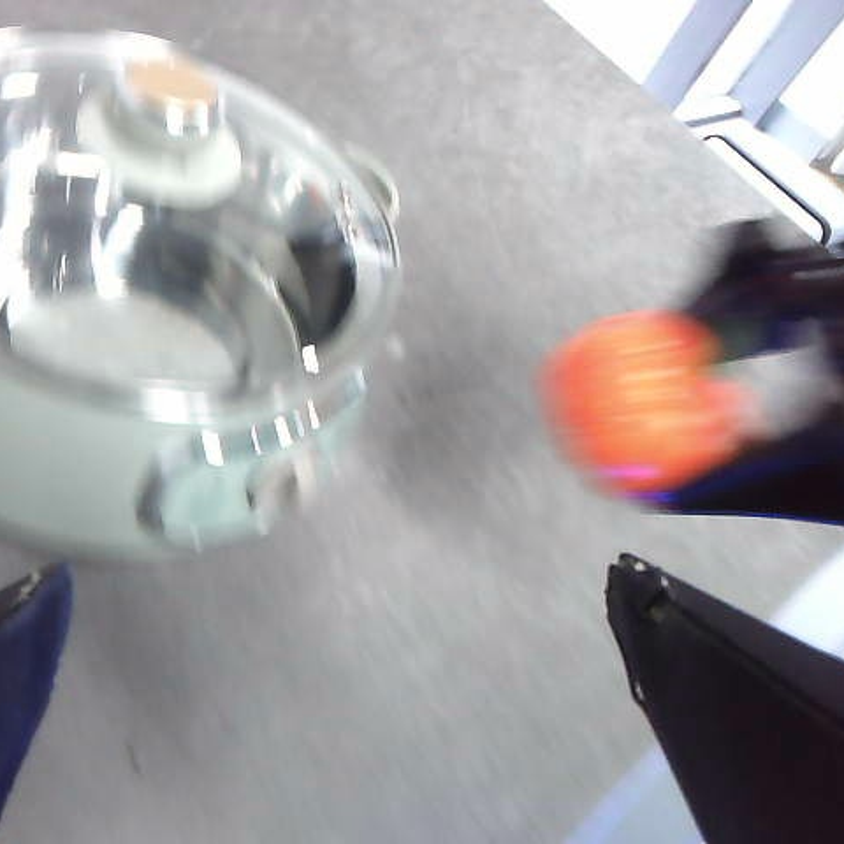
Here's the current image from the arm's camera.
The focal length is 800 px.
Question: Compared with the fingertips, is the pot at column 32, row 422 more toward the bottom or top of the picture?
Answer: top

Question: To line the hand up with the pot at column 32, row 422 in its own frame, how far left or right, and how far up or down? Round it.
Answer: 12 cm to the left / 4 cm down

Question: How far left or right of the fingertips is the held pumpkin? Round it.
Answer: 11 cm to the right

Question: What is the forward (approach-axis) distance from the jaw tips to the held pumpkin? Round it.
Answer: 15 cm

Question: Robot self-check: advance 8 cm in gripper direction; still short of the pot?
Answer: yes

